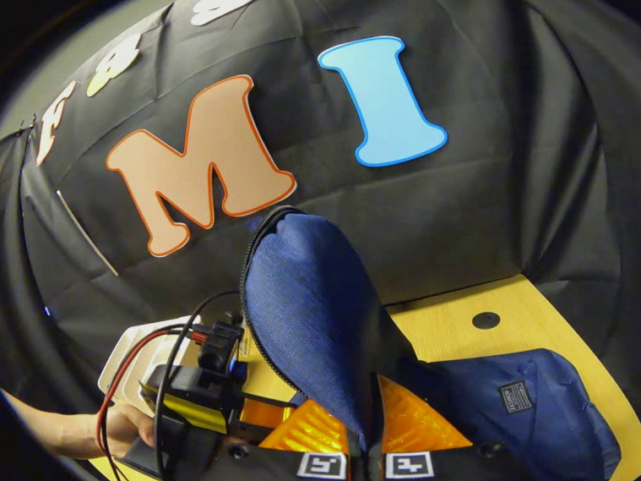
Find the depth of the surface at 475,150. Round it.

About 0.49m from the camera.

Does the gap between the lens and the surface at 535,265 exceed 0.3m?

yes

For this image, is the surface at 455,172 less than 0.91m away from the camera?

yes

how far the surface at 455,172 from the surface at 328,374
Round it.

Just about 0.55m.

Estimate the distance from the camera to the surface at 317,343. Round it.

It's roughly 0.10m from the lens.

